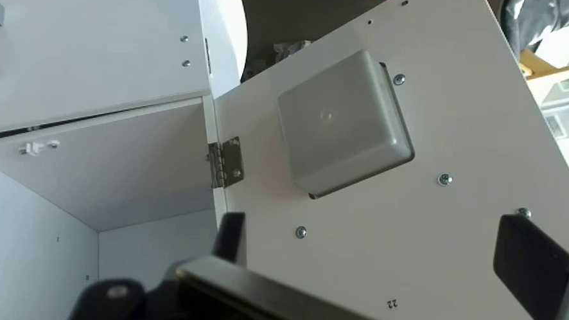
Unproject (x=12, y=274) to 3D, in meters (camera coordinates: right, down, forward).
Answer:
(-0.280, 0.117, 0.484)

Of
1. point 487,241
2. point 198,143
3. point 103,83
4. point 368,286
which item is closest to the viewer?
point 487,241

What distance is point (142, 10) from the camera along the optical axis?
50.0 centimetres

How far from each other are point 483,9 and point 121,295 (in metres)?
0.325

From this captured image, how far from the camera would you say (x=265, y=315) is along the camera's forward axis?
8.8 cm

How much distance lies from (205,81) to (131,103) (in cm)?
7.3

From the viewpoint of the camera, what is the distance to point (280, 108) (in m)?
0.372

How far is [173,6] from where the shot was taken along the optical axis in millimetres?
499

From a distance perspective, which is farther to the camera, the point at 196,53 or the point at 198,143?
the point at 198,143

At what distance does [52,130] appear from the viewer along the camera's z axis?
0.463 metres

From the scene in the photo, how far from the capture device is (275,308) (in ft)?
0.293

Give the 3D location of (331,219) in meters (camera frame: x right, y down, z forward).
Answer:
(0.034, 0.044, 0.348)

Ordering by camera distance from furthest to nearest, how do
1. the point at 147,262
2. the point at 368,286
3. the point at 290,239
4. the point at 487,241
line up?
the point at 147,262, the point at 290,239, the point at 368,286, the point at 487,241

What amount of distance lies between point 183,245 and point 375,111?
44.0 centimetres

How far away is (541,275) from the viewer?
0.126 metres

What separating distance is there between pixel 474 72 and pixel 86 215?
20.64 inches

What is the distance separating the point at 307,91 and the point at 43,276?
0.387 m

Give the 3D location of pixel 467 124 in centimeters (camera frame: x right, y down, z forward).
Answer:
(12.3, -2.4, 31.6)

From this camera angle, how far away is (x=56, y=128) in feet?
1.520

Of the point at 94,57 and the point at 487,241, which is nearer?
the point at 487,241

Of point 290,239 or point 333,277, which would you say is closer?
point 333,277

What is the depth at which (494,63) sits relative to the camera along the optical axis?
31.9cm

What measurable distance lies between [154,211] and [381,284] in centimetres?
43.5
